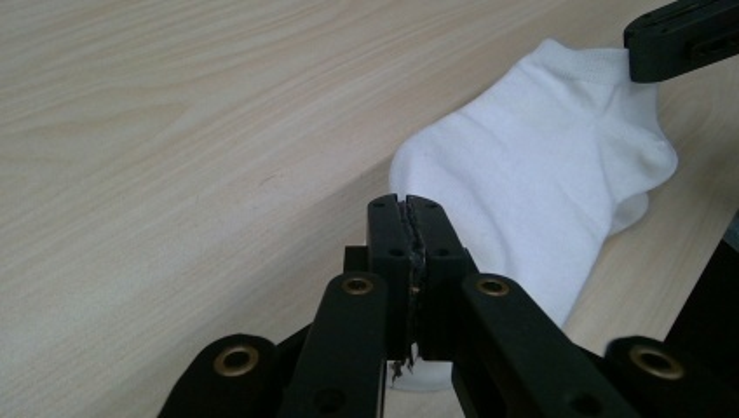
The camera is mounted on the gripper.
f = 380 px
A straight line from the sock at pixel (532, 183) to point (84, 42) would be 23 centimeters long.
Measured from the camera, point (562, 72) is 18 centimeters away.
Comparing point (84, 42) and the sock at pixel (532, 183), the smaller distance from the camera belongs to the sock at pixel (532, 183).
